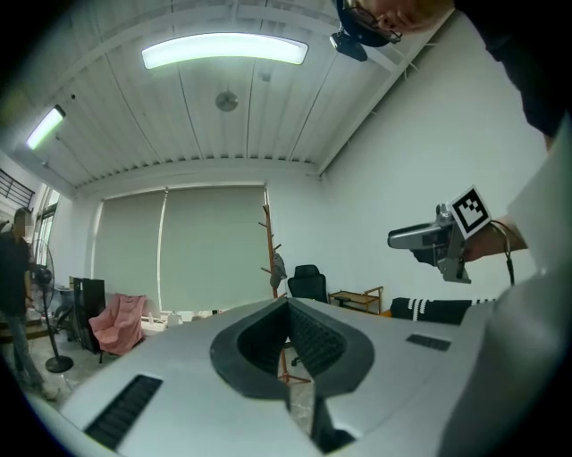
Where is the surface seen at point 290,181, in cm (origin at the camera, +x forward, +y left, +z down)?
(251.1, -10.4, -89.0)

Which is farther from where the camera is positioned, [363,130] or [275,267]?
[363,130]

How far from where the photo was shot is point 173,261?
5.947 feet

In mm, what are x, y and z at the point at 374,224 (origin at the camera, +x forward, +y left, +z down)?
(1637, -1209, -47)

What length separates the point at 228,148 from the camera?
200.9 cm

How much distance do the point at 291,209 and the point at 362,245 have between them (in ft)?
4.24

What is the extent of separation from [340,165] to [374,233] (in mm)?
1329

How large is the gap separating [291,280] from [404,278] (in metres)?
1.44

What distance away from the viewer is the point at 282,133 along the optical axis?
1.88m

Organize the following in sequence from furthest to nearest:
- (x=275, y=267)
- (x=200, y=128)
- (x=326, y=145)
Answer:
(x=326, y=145)
(x=200, y=128)
(x=275, y=267)

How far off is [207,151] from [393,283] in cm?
340.5

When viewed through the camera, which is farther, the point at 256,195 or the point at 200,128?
the point at 256,195

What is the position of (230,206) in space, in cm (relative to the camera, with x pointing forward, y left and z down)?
(231.9, 99.5, -38.5)

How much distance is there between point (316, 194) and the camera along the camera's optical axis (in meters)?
2.59

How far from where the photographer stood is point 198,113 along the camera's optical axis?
1276 millimetres

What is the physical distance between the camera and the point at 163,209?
197.0 cm

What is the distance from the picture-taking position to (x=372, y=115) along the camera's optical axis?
1.40m

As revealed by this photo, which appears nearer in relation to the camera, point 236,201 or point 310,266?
point 310,266

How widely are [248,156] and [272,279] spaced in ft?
7.23

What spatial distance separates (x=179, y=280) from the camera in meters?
1.76

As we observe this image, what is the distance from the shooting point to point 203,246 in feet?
6.62

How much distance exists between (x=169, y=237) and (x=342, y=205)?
304.8cm

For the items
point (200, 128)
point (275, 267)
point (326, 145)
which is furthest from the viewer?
point (326, 145)
